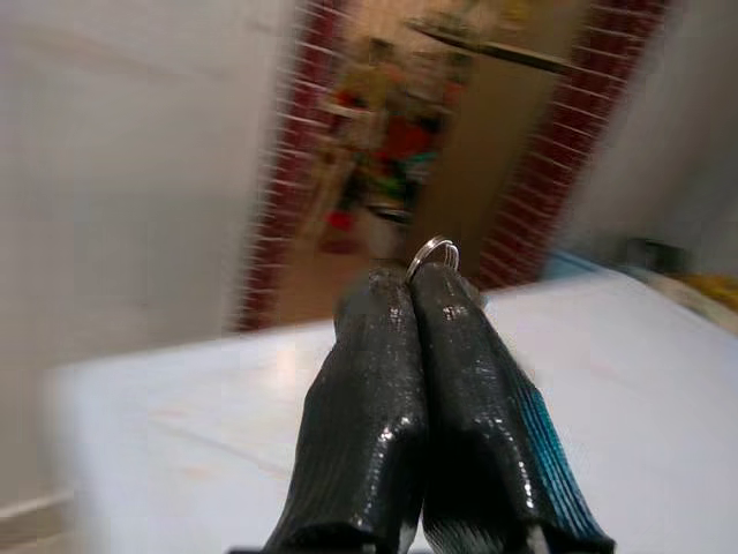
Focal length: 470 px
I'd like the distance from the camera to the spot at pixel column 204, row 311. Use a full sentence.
From where the picture was taken, the spot at pixel column 204, row 311 is about 0.829 m away.
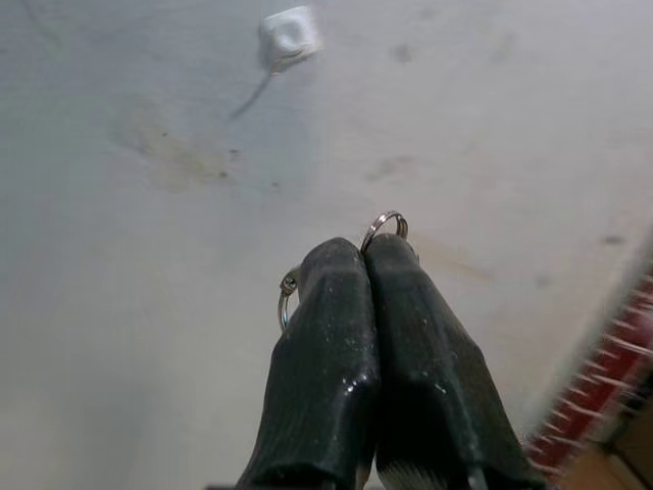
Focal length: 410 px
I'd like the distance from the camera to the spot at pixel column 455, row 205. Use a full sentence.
From where the picture was taken, the spot at pixel column 455, row 205 is about 0.413 m away.
